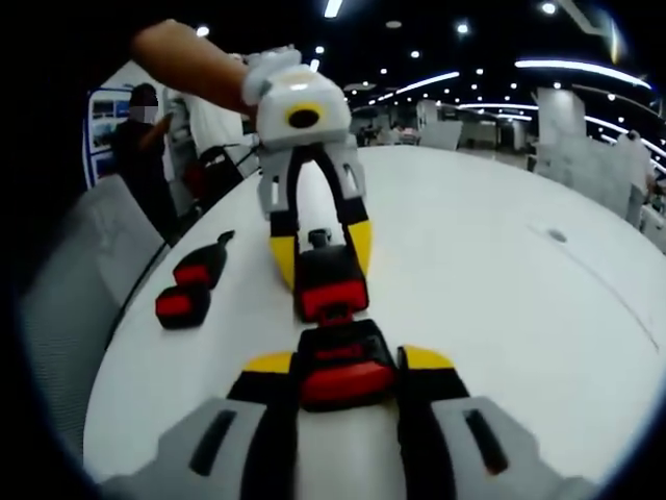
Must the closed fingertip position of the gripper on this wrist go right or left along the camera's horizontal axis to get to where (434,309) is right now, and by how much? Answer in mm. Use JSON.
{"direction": "right", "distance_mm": 66}

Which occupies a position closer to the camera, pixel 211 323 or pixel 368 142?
pixel 211 323

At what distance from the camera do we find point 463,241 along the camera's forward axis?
0.23 meters

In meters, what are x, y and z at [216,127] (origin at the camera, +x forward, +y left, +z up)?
(1.199, 0.891, 0.914)

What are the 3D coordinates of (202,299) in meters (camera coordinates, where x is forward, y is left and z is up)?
(0.166, 0.125, -0.040)

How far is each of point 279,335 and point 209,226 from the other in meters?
0.34

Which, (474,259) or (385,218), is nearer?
(474,259)

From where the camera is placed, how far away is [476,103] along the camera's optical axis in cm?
391.6

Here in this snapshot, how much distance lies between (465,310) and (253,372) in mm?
148

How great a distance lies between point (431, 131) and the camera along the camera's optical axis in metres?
1.32

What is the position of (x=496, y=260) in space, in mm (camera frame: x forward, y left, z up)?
(189, -164, -6)

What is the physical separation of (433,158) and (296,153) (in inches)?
32.40

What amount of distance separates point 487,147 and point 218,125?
227.98 inches

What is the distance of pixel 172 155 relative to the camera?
164.1 cm

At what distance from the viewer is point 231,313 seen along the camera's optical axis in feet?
0.56

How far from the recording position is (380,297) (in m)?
0.17

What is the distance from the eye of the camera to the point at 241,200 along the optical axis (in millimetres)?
528

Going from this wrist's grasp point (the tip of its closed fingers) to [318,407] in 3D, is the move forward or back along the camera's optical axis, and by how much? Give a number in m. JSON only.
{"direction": "back", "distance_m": 0.032}

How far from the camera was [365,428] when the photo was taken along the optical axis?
0.09 m

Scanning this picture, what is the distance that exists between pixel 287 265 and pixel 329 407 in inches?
4.58

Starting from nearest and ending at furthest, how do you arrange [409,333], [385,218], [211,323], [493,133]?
[409,333] < [211,323] < [385,218] < [493,133]

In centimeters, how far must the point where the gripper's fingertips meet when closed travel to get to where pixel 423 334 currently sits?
5.3

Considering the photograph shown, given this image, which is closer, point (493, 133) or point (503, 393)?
point (503, 393)

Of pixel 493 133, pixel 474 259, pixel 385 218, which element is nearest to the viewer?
pixel 474 259

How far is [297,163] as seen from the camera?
0.594ft

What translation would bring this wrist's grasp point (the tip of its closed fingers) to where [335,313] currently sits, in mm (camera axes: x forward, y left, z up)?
(20, 8, 22)

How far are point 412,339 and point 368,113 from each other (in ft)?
21.17
